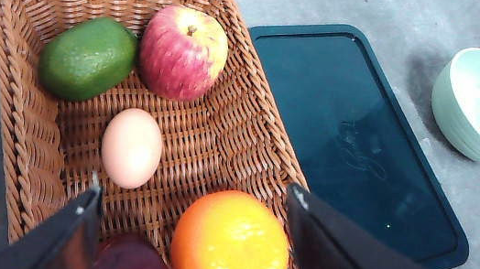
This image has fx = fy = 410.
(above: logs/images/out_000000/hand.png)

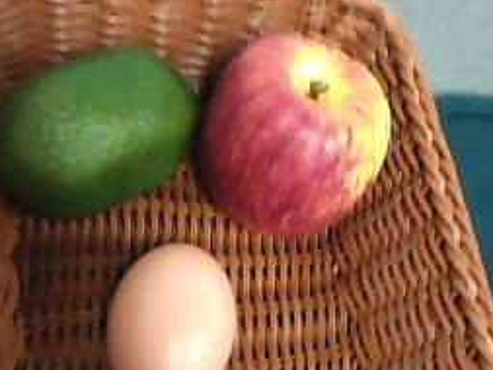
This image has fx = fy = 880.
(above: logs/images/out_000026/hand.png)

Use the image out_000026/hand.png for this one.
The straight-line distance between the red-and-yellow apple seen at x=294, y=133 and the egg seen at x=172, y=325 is eight centimetres.
